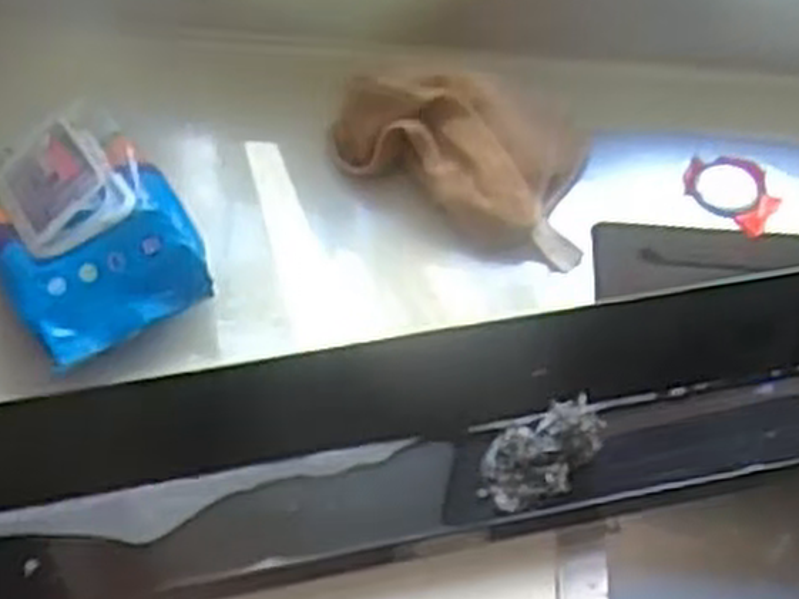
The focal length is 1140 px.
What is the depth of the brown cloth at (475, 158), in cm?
65.3
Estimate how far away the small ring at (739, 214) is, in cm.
68.5
